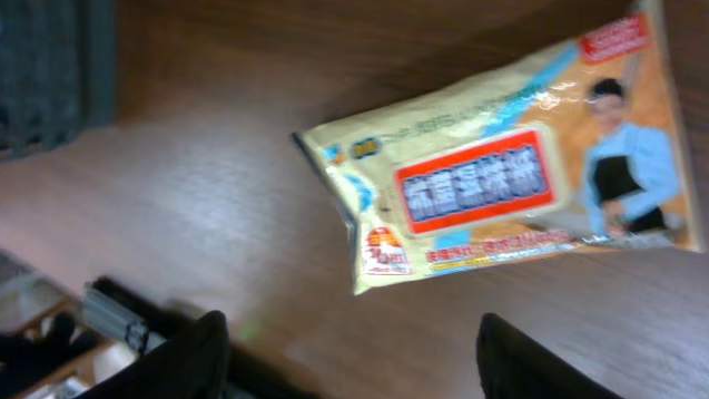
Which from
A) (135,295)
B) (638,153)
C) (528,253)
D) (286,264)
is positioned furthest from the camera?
(135,295)

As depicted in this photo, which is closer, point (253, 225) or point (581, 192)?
point (581, 192)

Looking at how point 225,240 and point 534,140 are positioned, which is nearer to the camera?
point 534,140

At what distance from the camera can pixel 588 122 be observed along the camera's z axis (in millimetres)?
185

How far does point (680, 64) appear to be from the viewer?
18.9 centimetres

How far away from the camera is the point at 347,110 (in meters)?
0.268

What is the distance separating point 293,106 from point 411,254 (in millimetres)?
146

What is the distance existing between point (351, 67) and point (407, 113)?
6.5 centimetres

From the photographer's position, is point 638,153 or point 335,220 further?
point 335,220

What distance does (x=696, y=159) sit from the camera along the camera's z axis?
7.78 inches

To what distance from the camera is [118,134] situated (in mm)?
374

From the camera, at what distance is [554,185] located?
19.6cm

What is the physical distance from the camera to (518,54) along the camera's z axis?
0.215m

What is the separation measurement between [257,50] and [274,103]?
42 millimetres

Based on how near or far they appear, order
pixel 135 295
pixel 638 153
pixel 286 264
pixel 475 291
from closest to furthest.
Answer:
pixel 638 153 < pixel 475 291 < pixel 286 264 < pixel 135 295

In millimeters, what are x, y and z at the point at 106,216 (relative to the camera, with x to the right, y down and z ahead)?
(-295, 20, 422)

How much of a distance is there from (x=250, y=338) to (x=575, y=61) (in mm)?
370

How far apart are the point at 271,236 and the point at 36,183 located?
36.9cm

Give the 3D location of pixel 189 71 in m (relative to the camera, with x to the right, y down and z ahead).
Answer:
(-0.145, -0.112, 0.314)

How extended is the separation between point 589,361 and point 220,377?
0.264m

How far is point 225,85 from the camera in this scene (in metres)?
0.304

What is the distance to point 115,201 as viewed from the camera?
407mm

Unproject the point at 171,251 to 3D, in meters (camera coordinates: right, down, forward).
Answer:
(-0.200, 0.057, 0.392)
